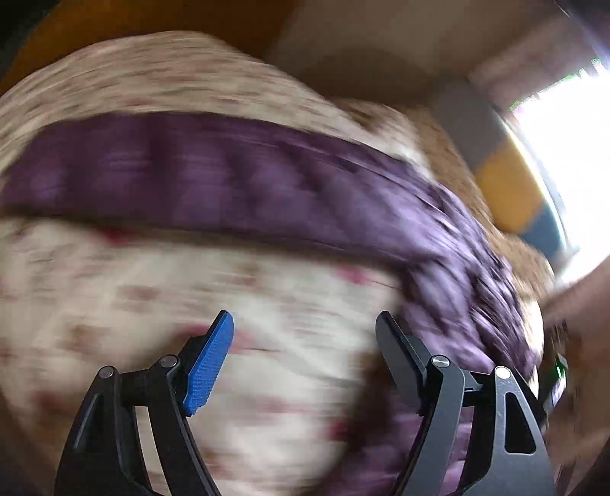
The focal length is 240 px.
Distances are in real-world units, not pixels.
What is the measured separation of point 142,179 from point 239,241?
0.086 metres

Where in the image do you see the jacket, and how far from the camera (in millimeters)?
(229,183), 158 millimeters

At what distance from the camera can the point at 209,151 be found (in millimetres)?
159

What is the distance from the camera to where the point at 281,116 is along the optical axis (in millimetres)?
269

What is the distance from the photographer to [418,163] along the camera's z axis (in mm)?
557

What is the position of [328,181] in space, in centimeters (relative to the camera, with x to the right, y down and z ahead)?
(2.1, -6.4, 19.5)

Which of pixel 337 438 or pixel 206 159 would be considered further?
pixel 206 159

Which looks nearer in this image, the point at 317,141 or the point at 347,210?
the point at 347,210

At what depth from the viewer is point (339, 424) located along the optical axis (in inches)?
5.12

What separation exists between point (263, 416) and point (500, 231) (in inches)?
45.80

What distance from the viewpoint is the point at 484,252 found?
350 millimetres

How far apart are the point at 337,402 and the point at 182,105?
0.330 meters

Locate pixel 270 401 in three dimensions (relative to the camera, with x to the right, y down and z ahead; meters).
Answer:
(-0.020, 0.086, 0.120)

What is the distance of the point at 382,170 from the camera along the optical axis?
24.1 centimetres

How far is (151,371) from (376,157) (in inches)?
11.15

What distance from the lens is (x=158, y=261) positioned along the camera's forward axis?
0.426ft

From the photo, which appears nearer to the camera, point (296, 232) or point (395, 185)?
point (296, 232)

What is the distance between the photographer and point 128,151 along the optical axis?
0.411 ft
